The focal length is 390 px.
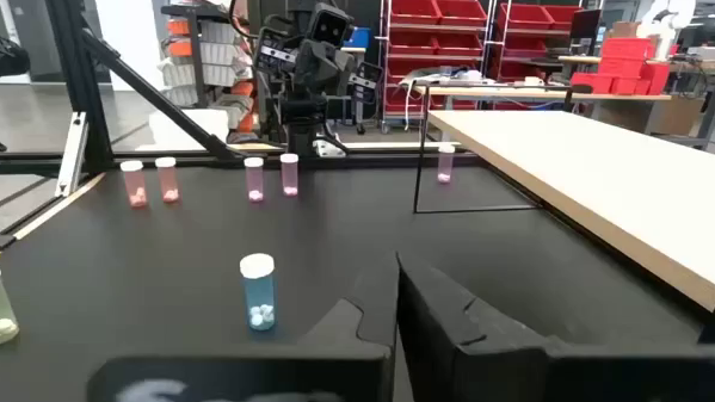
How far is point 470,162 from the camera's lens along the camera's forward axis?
797 mm

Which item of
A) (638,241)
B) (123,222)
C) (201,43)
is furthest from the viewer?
(201,43)

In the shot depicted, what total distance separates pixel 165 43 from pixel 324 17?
2422 millimetres

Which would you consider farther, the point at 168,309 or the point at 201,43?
the point at 201,43

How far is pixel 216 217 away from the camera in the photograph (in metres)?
0.532

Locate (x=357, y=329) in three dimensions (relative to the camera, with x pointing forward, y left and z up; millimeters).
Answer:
(61, 0, -20)

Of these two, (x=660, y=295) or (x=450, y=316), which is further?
(x=660, y=295)

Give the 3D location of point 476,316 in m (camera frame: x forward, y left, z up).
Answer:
(0.066, -0.020, -0.020)

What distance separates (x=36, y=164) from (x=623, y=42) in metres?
3.173

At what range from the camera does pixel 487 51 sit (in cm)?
426.6

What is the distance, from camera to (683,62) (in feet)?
8.890

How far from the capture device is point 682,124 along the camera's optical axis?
2.915 metres

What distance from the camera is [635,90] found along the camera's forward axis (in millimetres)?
2602

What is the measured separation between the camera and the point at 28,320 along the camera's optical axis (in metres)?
0.332

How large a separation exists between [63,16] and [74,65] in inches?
2.78

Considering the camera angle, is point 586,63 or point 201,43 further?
point 586,63

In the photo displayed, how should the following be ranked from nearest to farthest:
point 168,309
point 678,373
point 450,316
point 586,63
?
1. point 678,373
2. point 450,316
3. point 168,309
4. point 586,63

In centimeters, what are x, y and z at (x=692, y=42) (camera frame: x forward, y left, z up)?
(365.2, -320.2, 151.6)

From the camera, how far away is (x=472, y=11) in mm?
4039

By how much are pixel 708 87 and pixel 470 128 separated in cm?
363.2

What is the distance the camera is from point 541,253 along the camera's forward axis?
1.539 feet

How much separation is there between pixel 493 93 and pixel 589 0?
2.786 meters

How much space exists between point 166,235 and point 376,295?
0.474m
